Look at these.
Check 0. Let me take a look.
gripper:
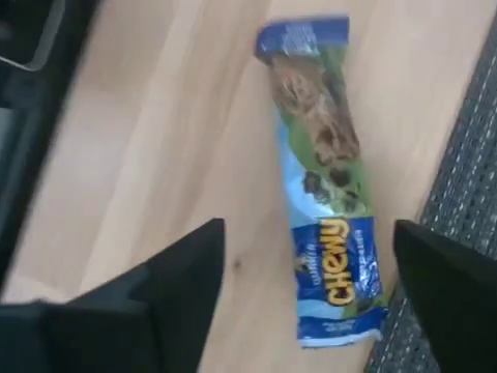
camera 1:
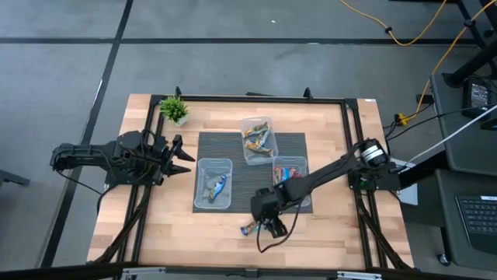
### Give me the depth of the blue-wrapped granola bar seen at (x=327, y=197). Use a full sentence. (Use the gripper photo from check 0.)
Seen from the camera, the blue-wrapped granola bar seen at (x=327, y=197) lies at a depth of 126 mm.

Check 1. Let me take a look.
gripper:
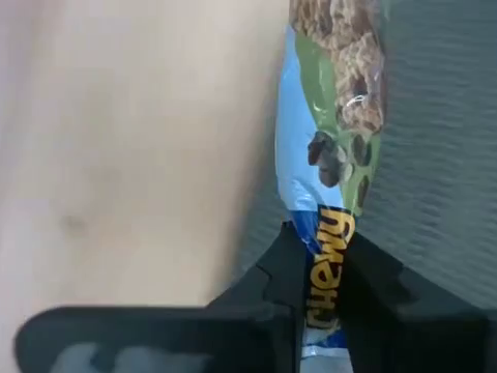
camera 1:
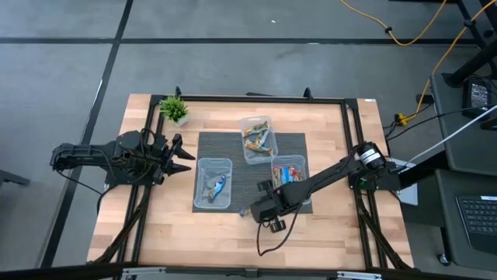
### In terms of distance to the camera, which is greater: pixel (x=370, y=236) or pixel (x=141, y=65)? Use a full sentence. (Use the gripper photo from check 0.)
Comparing pixel (x=141, y=65) and pixel (x=370, y=236), the more distant object is pixel (x=141, y=65).

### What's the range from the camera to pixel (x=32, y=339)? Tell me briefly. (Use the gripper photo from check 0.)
Pixel (x=32, y=339) lies at roughly 36 mm from the camera.

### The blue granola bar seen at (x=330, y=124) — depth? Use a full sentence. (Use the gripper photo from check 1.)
The image puts the blue granola bar seen at (x=330, y=124) at a depth of 84 mm.

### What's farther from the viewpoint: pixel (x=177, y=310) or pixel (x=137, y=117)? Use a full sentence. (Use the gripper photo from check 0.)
From the camera's viewpoint, the farther of pixel (x=177, y=310) and pixel (x=137, y=117) is pixel (x=137, y=117).

